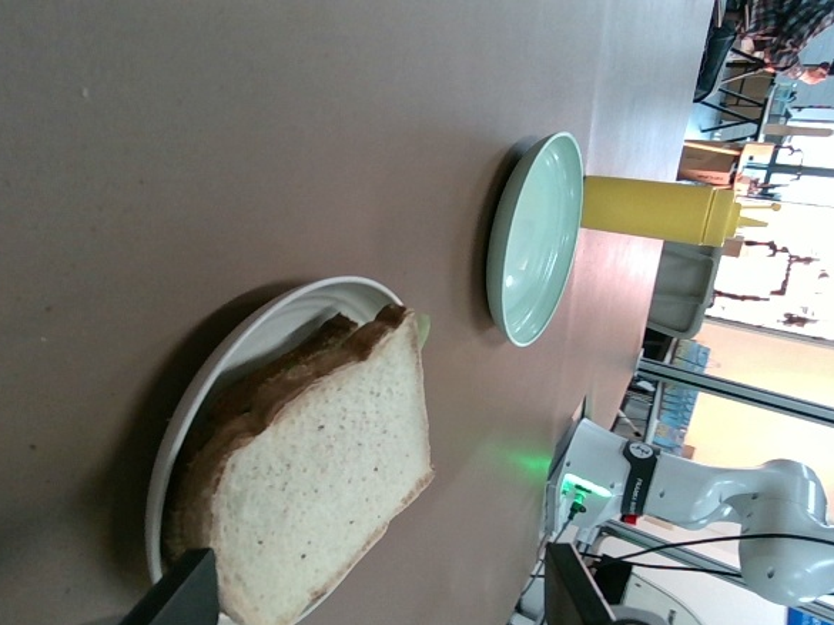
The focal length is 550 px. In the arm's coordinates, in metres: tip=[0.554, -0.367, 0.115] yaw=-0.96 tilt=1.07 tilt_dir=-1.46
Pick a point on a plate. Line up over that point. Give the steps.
Plate: at (539, 207)
Going straight down, the gripper lands at: (173, 448)
Error right in the image ~ 0.431 m
Error up in the image ~ -0.015 m, after correcting for the viewing angle (in raw pixels, the point is above the landing spot)
Image right, in the arm's axes = (cos(yaw), sin(yaw)) = (cos(-0.96), sin(-0.96)) = (0.574, -0.819)
Image up, in the arm's axes = (-sin(yaw), cos(yaw)) = (0.819, 0.574)
Move = error right * image right + error up * image up = 0.431 * (0.574, -0.819) + (-0.015) * (0.819, 0.574) = (0.235, -0.362) m
New position = tip + move = (0.554, -0.367) + (0.235, -0.362) = (0.789, -0.729) m
Length of the move = sqrt(0.235**2 + (-0.362)**2) = 0.432 m
Lined up already (within 0.02 m)? 0.432 >= 0.02, so no
